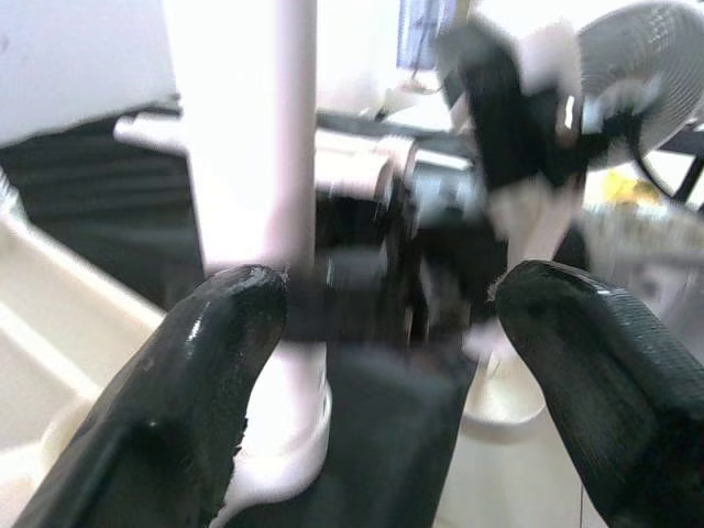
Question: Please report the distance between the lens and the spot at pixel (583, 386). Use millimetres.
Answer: ~70 mm.

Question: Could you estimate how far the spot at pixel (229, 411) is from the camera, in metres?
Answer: ~0.070 m.

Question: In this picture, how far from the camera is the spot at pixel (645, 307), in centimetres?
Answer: ~7.2 cm.

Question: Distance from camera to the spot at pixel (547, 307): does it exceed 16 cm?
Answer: No.

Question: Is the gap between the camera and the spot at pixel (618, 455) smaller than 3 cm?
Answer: No.

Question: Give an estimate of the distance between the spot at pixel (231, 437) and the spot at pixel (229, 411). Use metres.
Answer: ~0.005 m.

